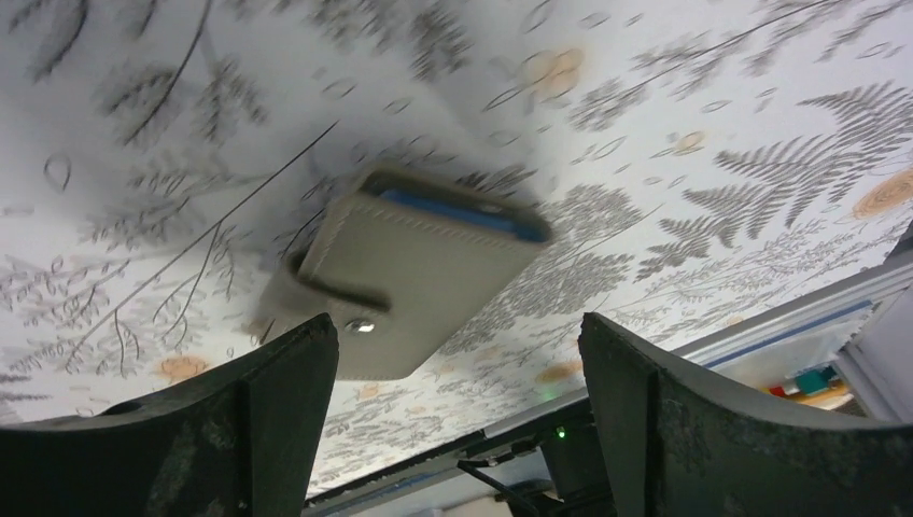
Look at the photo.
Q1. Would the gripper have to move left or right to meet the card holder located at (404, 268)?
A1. Left!

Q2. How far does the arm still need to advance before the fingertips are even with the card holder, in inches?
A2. 0.5 in along the approach axis.

